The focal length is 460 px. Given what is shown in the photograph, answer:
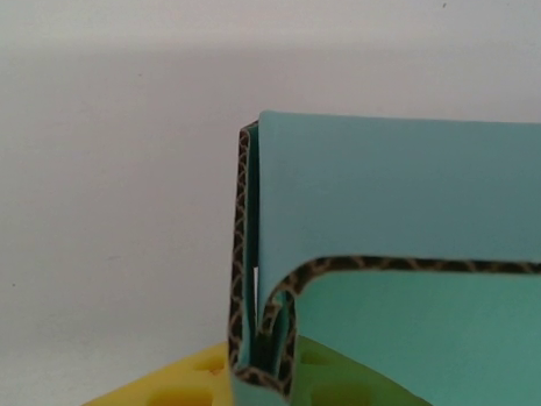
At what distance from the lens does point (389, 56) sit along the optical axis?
273 millimetres

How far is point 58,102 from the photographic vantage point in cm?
21.0

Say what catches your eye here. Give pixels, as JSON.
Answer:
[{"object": "paper box", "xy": [445, 325]}]

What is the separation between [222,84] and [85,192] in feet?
0.291

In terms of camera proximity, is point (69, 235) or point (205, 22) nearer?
point (69, 235)

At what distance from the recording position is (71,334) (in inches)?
7.14

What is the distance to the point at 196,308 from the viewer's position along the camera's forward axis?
198 mm

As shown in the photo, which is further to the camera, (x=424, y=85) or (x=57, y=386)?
(x=424, y=85)

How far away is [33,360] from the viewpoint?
175 mm

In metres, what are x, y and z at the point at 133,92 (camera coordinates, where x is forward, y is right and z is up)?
(0.221, -0.068, 0.054)

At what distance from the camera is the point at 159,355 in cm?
18.8

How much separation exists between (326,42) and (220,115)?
8.2 centimetres

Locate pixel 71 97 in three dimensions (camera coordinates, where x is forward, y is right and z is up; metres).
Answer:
(0.212, -0.095, 0.050)

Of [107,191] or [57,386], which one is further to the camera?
[107,191]

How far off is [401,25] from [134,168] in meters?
0.188

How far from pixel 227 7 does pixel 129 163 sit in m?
0.109

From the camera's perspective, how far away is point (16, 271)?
183mm

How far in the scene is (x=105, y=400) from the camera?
0.068 m
